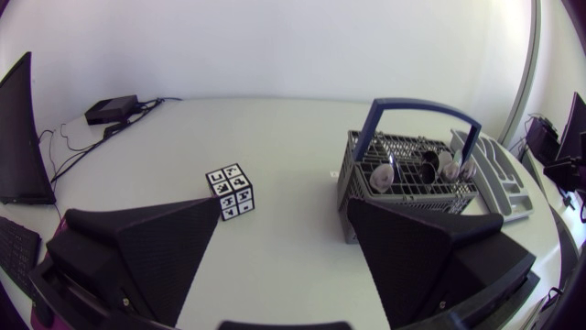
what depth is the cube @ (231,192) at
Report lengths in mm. 297
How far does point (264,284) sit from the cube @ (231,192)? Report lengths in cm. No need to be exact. 14
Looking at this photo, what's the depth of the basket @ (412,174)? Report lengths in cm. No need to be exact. 25
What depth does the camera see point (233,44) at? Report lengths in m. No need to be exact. 0.60
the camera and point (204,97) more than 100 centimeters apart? no
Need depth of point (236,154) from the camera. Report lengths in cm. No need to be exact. 46
